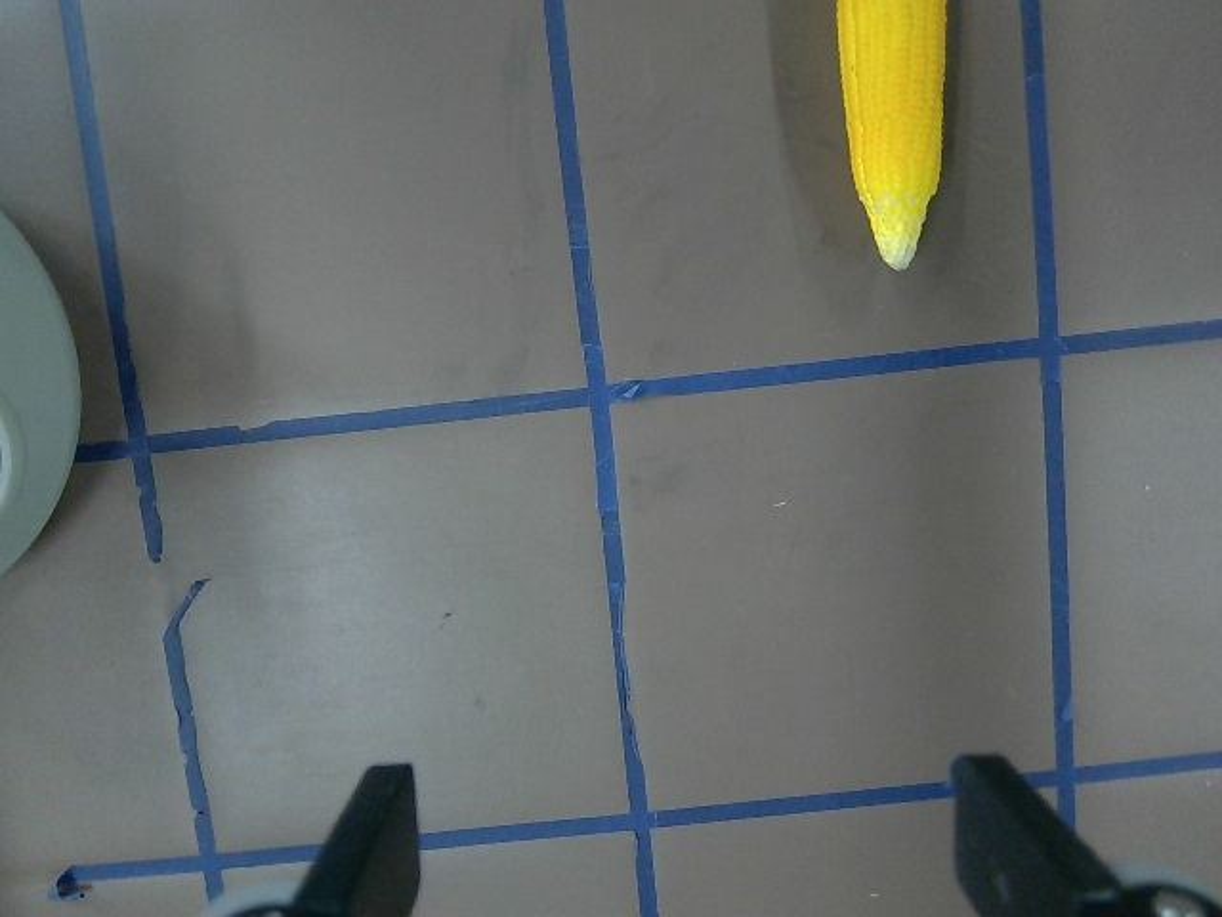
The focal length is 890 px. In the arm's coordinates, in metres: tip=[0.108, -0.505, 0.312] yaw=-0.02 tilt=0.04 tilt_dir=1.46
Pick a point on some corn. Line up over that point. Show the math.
Corn: at (892, 39)
Where the gripper would land: (640, 534)
Offset right in the picture: about 0.117 m
Offset up in the picture: about 0.230 m
Picture right, in the arm's axes = (cos(yaw), sin(yaw)) = (cos(-0.02), sin(-0.02)) = (1.000, -0.020)
Picture up, in the arm's axes = (-sin(yaw), cos(yaw)) = (0.020, 1.000)
Move = offset right * picture right + offset up * picture up = 0.117 * (1.000, -0.020) + 0.230 * (0.020, 1.000) = (0.122, 0.228) m
Target = tip + move = (0.108, -0.505) + (0.122, 0.228) = (0.230, -0.277) m
Length of the move = sqrt(0.122^2 + 0.228^2) = 0.259 m
Lined up before the move (within 0.02 m)? 0.259 >= 0.02, so no
